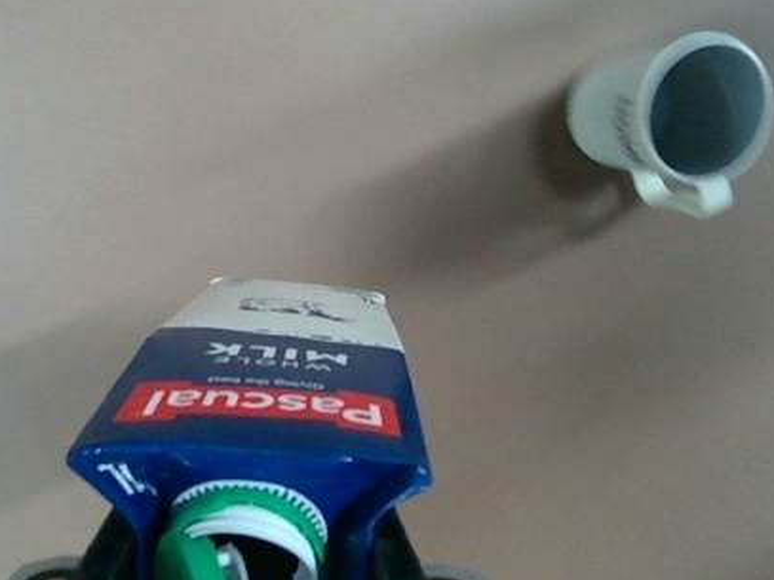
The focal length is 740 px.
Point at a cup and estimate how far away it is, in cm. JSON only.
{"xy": [676, 113], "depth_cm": 49.5}
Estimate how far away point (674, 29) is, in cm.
50.7
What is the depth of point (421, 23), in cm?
48.5
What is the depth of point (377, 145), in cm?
50.0
